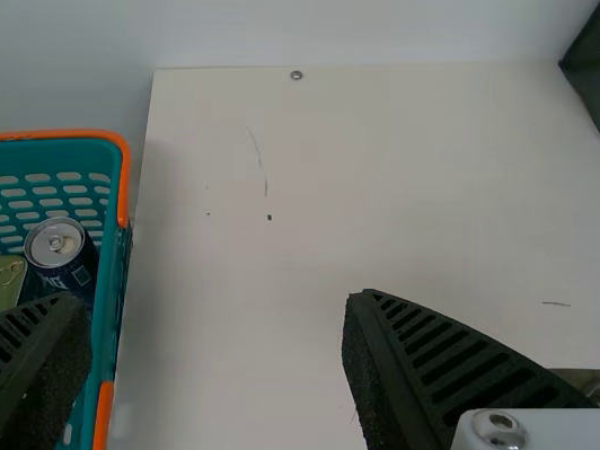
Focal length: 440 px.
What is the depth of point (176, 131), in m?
0.48
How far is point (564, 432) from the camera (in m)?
0.07
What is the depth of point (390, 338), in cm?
9.7
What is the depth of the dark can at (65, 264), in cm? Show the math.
True size: about 5.4 cm
Endpoints: (43, 281), (93, 244)
Size in pixels = sqrt((93 - 43)^2 + (281 - 244)^2) = 62 px
Depth = focal length * true size / size in pixels = 440 * 5.4 / 62 = 38.3 cm
